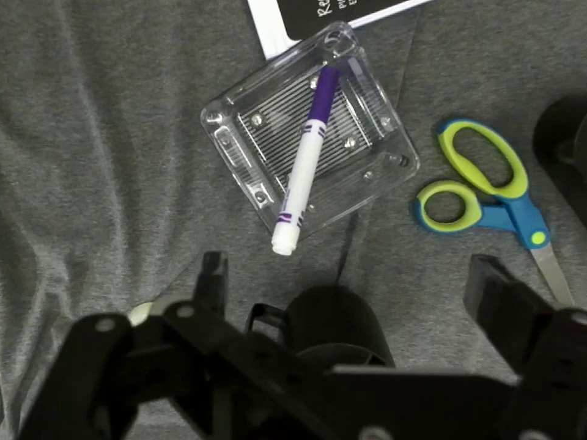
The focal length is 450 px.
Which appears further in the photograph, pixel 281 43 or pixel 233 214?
pixel 233 214

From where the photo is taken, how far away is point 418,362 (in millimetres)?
401

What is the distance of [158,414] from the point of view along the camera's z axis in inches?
16.11

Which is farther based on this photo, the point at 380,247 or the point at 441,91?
the point at 380,247

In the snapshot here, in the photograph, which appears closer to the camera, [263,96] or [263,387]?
[263,387]

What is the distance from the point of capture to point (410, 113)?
347 millimetres

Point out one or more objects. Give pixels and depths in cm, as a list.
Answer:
- black tape dispenser (579, 146): 29.5 cm

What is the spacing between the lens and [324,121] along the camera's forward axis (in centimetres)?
30.4

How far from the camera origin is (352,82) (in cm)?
32.5

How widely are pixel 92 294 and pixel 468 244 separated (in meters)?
0.319

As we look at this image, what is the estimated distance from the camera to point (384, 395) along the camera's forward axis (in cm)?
8.9

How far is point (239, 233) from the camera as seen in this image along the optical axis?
365 mm

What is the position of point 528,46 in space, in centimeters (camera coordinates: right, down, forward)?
(17.1, -12.7, 33.8)

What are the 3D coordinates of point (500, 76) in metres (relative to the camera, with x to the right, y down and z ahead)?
(0.153, -0.106, 0.343)

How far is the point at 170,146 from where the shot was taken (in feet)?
1.132

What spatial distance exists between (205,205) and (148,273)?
78 millimetres

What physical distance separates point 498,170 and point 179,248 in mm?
261

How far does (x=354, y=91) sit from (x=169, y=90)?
13.9 centimetres
